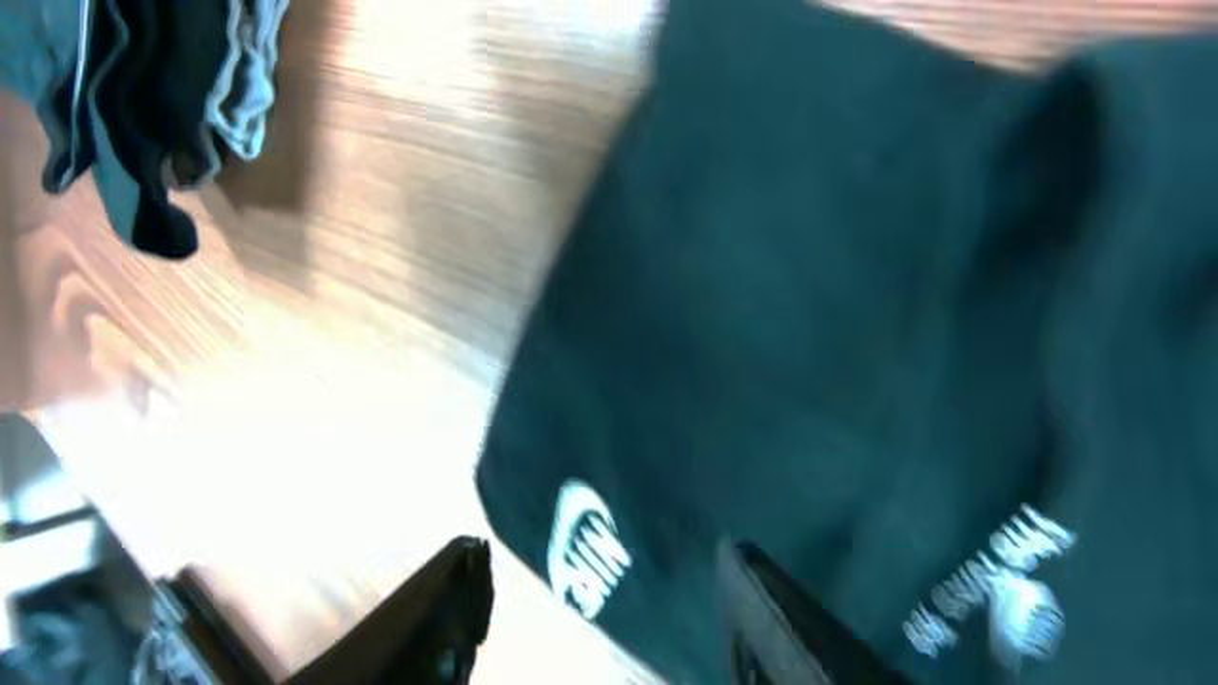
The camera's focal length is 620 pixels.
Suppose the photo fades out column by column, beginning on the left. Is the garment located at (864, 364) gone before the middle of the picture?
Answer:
no
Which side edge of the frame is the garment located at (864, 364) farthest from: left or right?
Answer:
left
